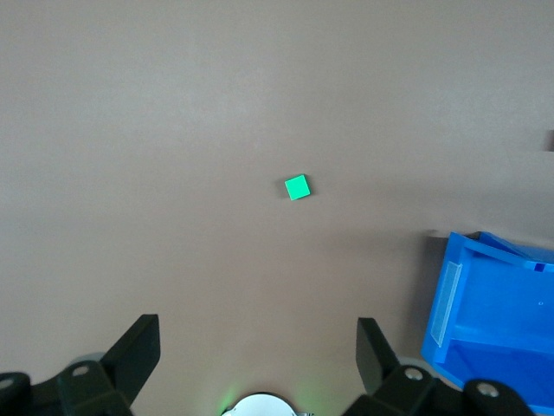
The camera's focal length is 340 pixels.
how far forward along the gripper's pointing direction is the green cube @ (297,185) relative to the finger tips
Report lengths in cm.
43.6
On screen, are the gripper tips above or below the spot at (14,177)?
below
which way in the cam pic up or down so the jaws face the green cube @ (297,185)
up
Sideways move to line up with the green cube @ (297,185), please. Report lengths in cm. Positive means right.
+4.1
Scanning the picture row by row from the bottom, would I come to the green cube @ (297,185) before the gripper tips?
no
